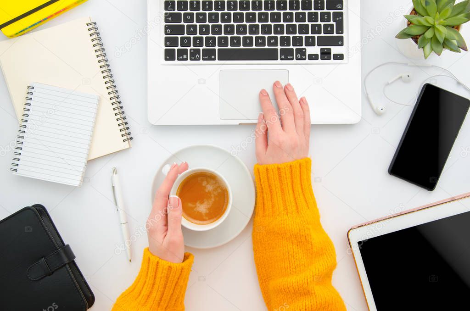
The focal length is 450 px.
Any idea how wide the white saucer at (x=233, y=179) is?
About 15.3 centimetres.
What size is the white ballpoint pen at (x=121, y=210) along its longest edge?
About 14.7 centimetres.
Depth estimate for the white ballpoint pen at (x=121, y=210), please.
About 68.5 centimetres.
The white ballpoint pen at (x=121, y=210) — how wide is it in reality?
About 1.2 centimetres.
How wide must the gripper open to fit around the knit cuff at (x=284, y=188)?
About 8.6 centimetres.
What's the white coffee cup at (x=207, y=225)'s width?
About 8.9 centimetres.
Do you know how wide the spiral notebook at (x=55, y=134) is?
About 11.1 centimetres.
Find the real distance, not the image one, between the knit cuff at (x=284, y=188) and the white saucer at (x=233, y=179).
About 7.8 centimetres.
